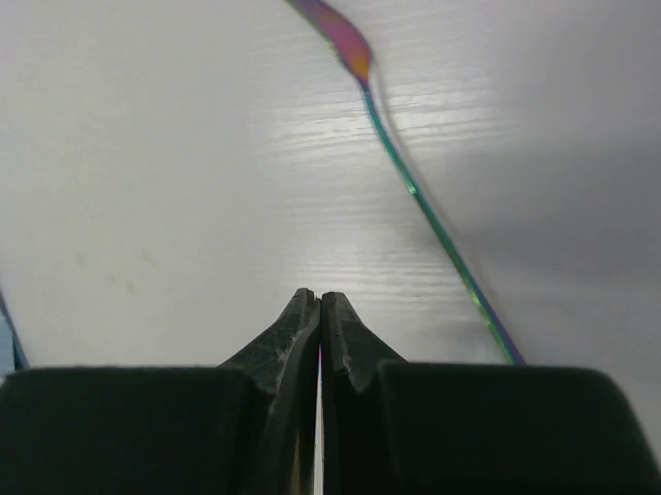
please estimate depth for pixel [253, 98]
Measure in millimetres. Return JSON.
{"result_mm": 186}
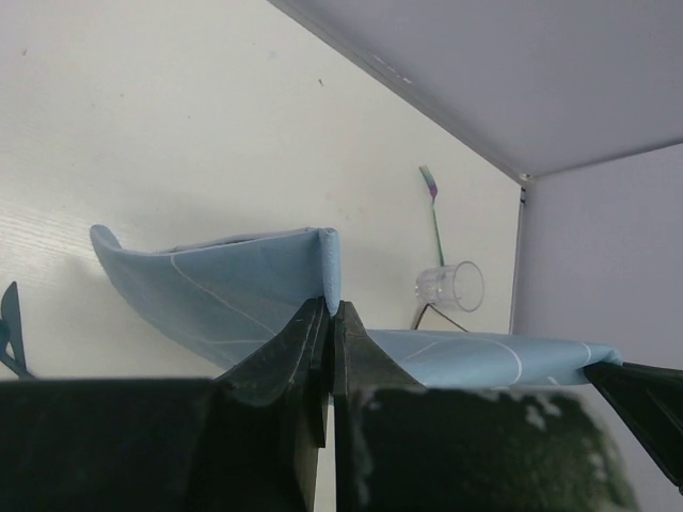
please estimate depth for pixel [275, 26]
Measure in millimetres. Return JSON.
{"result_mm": 609}
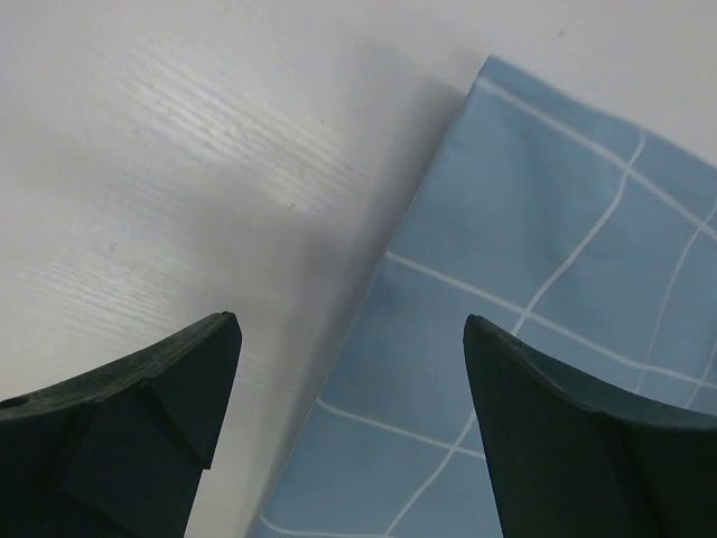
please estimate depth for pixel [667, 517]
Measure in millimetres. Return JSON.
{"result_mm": 54}
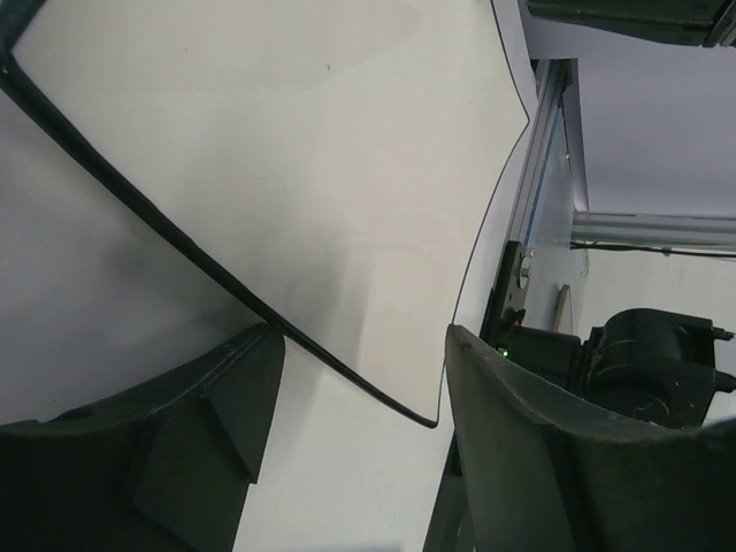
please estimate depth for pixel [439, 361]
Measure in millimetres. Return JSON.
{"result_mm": 284}
